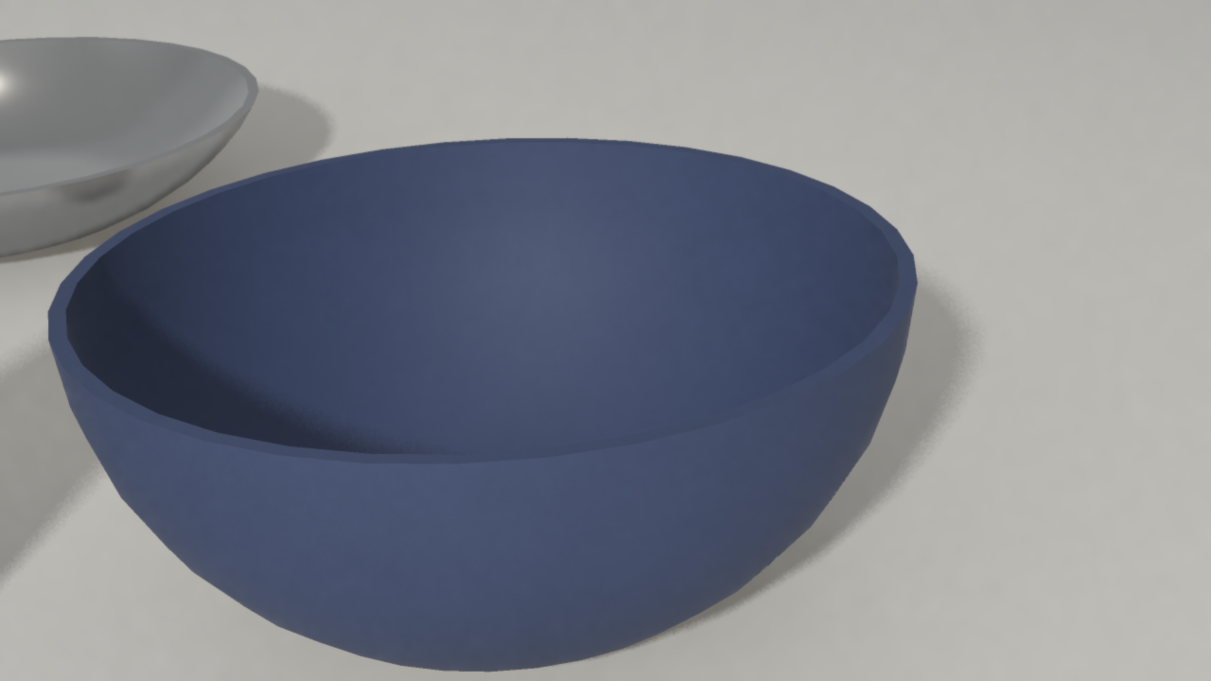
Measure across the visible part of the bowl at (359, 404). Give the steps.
Actual size: about 13.2 cm
Edge pixels: (69, 404), (885, 404)
Size in the image = 885 - 69 = 816 px
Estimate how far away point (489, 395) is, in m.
0.417
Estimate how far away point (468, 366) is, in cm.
41.9
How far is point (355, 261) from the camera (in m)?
0.416
